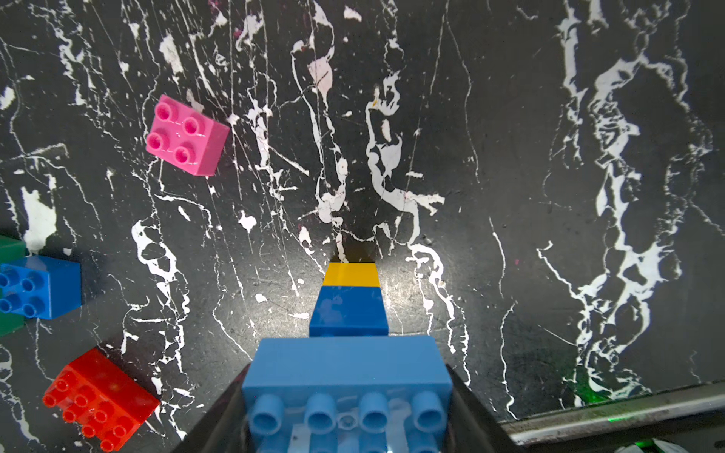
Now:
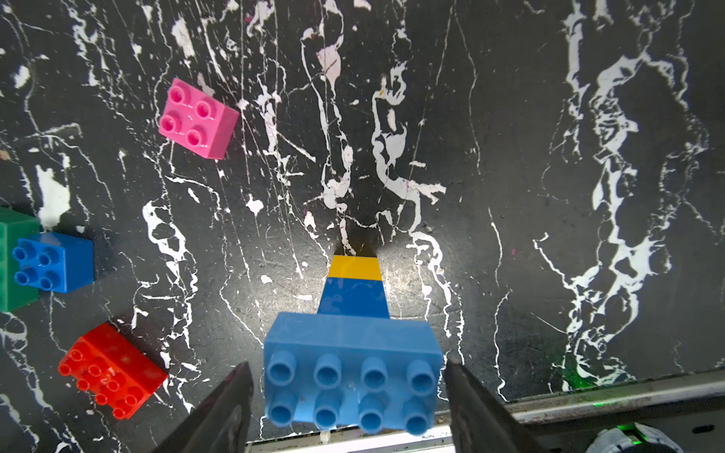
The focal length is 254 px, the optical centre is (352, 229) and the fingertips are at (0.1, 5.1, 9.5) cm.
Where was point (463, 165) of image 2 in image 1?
[462, 174]
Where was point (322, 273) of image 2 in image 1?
[319, 290]
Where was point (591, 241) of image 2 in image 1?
[596, 248]
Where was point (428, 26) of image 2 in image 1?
[420, 35]
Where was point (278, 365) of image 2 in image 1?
[262, 415]
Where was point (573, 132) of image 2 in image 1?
[573, 137]
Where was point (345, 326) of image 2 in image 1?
[339, 356]
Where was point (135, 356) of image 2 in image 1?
[124, 383]
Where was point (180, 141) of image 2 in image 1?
[168, 158]
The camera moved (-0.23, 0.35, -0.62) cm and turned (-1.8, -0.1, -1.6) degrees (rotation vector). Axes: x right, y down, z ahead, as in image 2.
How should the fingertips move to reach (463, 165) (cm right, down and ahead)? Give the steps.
Same point in image 1: (462, 174)
Lens distortion: small
Without the rotation = (462, 174) rotated by (1.8, 0.1, 1.6) degrees = (465, 169)
Shift in y = 169 − 165 = 4 px, too small to triangulate
Depth ≈ 16.8 cm
Right of the camera ≈ 7.4 cm
Down from the camera ≈ -4.0 cm
From the fingertips = (right, down, depth) − fingertips = (7.4, -4.0, 16.8) − (0.1, 5.1, 9.5) = (7.3, -9.1, 7.3) cm
Between the fingers? no
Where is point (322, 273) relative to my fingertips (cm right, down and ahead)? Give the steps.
Same point in image 1: (319, 290)
Lens distortion: small
Without the rotation = (319, 290) rotated by (1.8, 0.1, 1.6) degrees = (318, 281)
Shift in y = 281 − 273 = 8 px, too small to triangulate
Depth ≈ 18.7 cm
Right of the camera ≈ -2.2 cm
Down from the camera ≈ 3.0 cm
From the fingertips = (right, down, depth) − fingertips = (-2.2, 3.0, 18.7) − (0.1, 5.1, 9.5) = (-2.3, -2.1, 9.2) cm
Between the fingers? no
